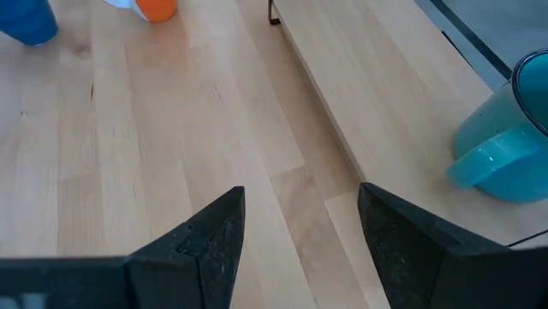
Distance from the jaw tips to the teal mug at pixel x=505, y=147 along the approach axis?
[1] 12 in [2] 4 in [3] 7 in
[2]
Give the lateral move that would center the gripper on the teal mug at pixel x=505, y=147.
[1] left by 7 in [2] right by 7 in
[2]
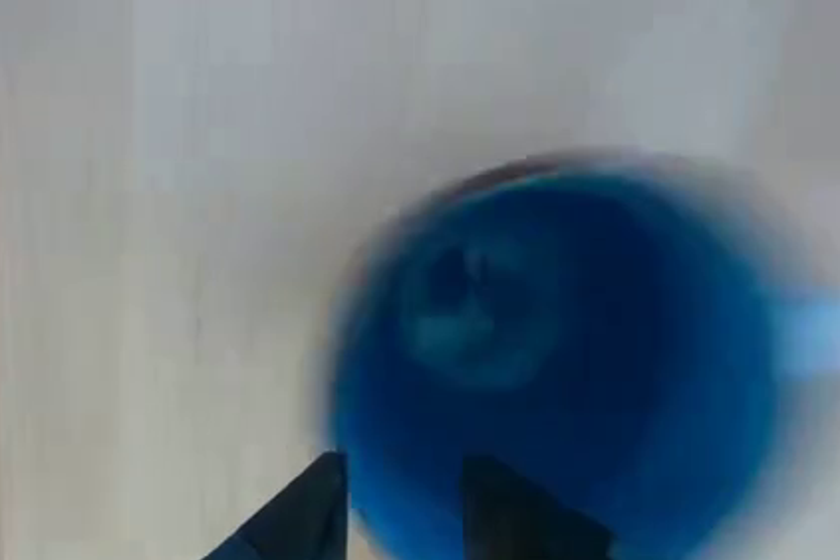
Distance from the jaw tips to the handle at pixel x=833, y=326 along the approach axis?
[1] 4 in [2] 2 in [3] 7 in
[1]
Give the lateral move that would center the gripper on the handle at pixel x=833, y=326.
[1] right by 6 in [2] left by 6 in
[1]
